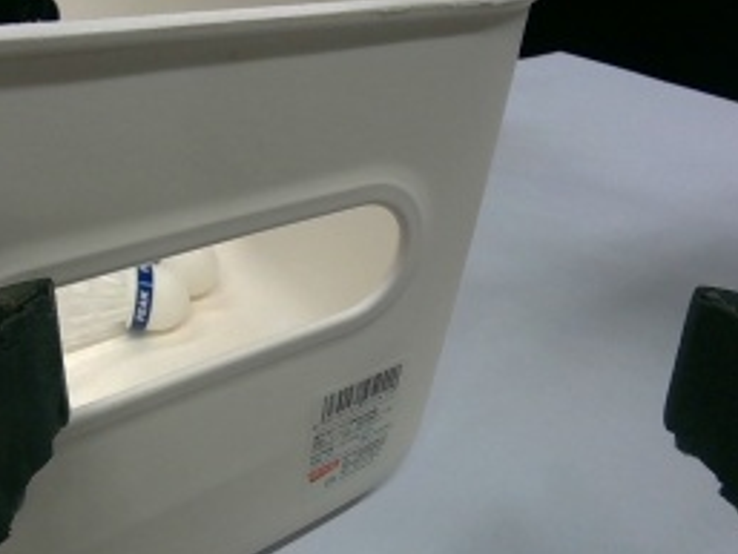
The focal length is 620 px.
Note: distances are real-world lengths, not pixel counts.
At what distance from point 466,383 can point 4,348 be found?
20.1 cm

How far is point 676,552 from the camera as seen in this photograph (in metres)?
0.20

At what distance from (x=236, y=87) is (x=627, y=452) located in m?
0.20

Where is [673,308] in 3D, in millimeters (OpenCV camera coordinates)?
(144, 15, 312)

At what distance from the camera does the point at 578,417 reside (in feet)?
0.79

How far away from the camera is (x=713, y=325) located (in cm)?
8.6

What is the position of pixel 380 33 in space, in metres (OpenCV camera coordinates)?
(0.002, -0.038, 0.099)

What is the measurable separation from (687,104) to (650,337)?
1.343ft

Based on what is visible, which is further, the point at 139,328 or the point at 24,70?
the point at 139,328

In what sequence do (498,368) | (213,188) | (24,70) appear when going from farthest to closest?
(498,368)
(213,188)
(24,70)

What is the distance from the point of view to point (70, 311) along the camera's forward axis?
227 millimetres

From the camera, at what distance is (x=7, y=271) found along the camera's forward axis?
0.262ft

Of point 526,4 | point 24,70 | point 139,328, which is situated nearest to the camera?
point 24,70

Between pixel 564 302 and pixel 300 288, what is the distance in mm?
129

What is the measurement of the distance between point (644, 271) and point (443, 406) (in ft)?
0.54

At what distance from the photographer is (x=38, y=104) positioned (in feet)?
0.24

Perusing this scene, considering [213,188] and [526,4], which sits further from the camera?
[526,4]

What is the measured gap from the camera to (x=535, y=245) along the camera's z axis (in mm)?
347

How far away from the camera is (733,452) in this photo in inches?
3.31

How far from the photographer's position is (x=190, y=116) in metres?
0.09

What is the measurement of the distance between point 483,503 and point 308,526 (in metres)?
0.06

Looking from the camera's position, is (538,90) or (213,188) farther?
(538,90)

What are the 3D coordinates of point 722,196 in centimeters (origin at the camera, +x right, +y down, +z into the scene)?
(23.2, -5.3, 43.6)
